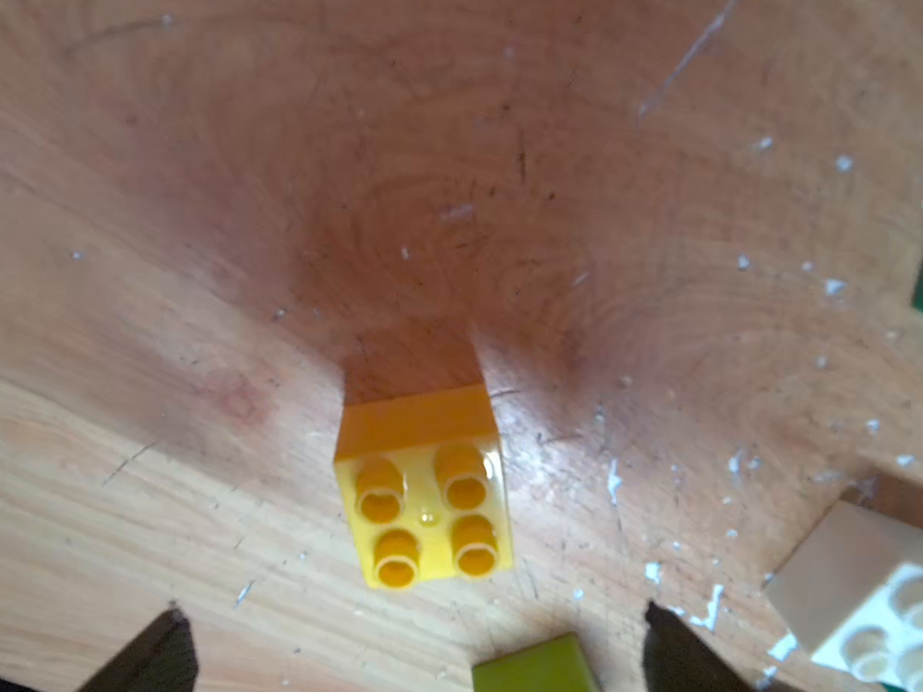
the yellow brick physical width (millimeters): 30
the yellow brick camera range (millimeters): 94
